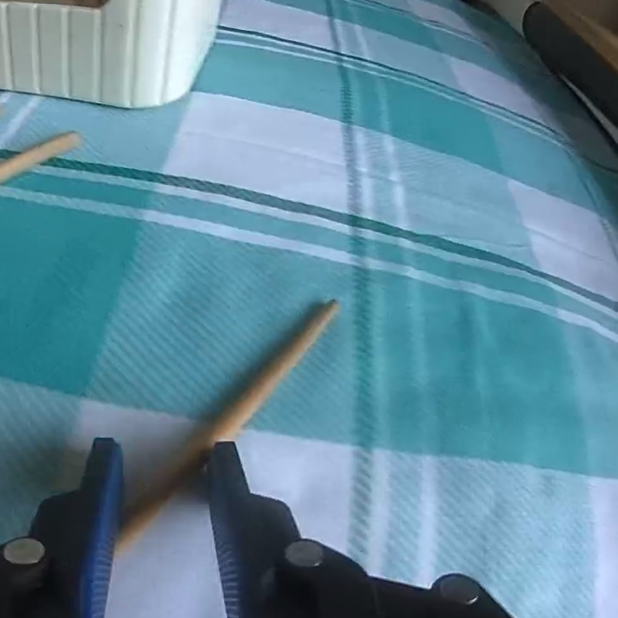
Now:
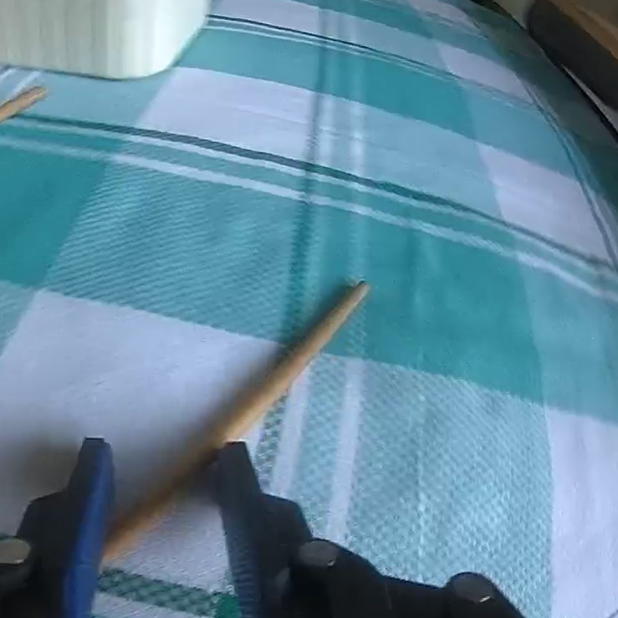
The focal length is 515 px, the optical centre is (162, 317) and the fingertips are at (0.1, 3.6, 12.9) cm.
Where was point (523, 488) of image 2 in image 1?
[574, 563]
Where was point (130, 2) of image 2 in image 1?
[149, 19]
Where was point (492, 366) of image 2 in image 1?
[547, 443]
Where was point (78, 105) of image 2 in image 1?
[93, 144]
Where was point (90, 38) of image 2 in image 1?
[100, 61]
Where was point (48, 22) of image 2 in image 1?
[49, 41]
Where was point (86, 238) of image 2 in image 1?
[131, 329]
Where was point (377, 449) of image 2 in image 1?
[453, 549]
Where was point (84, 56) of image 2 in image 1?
[92, 81]
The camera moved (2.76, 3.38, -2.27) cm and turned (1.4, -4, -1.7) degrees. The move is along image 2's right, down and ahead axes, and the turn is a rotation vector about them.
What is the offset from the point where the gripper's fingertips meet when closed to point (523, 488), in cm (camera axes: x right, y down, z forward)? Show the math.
Match in image 1: (574, 563)
Lens distortion: too large to triangulate
Depth by eye ≈ 12.2 cm
Right of the camera ≈ 11.0 cm
Down from the camera ≈ 5.2 cm
Offset = (right, down, depth) - fingertips = (11.0, 5.2, 12.2) - (0.1, 3.6, 12.9) = (10.9, 1.6, -0.7) cm
Would the fingertips close on that exact spot? no
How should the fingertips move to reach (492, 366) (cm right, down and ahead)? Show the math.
Match in image 1: (547, 443)
Lens distortion: too large to triangulate
Depth by eye ≈ 14.9 cm
Right of the camera ≈ 11.3 cm
Down from the camera ≈ 1.7 cm
Offset = (right, down, depth) - fingertips = (11.3, 1.7, 14.9) - (0.1, 3.6, 12.9) = (11.2, -1.9, 2.0) cm
Would the fingertips close on that exact spot? no
